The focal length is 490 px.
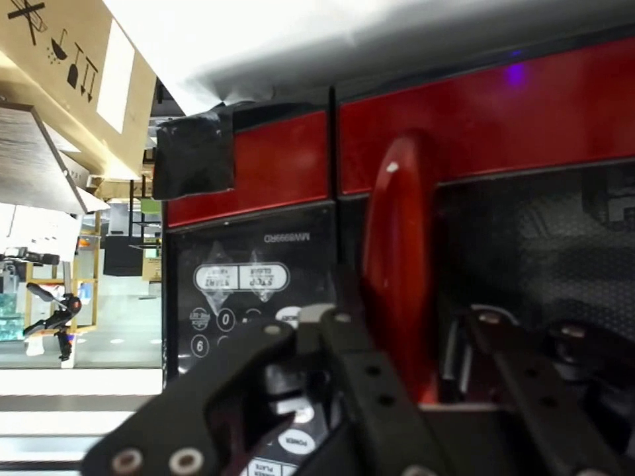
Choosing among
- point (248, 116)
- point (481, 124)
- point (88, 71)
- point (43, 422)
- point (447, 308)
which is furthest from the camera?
point (43, 422)

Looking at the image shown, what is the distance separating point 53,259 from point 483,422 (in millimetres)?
1217

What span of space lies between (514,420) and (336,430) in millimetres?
33

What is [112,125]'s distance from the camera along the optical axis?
3.342 feet

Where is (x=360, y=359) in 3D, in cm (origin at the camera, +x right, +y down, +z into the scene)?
(0.9, 2.6, 10.3)

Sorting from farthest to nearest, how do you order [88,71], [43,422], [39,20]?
[43,422], [88,71], [39,20]

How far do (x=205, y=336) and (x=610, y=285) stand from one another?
15.9 cm

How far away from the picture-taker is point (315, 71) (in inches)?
9.35

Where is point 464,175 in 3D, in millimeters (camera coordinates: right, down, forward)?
(52, -22, 173)

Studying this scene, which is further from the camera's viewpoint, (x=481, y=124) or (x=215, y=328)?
(x=215, y=328)

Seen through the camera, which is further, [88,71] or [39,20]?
[88,71]

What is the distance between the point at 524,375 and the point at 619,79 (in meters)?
0.110

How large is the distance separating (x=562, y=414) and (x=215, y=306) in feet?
0.522

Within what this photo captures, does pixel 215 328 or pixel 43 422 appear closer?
pixel 215 328

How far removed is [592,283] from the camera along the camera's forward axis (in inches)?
6.13

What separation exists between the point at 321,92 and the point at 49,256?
3.652 ft

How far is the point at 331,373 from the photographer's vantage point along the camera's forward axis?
0.364 feet

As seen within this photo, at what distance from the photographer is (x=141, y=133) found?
116.7 centimetres

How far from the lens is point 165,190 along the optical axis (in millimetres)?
232

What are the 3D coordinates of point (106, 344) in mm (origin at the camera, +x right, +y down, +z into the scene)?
(-1979, 1004, 4489)

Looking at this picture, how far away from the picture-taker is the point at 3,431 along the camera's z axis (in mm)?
3901

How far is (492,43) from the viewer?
0.209 meters

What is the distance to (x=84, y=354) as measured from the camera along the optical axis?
443.5 centimetres
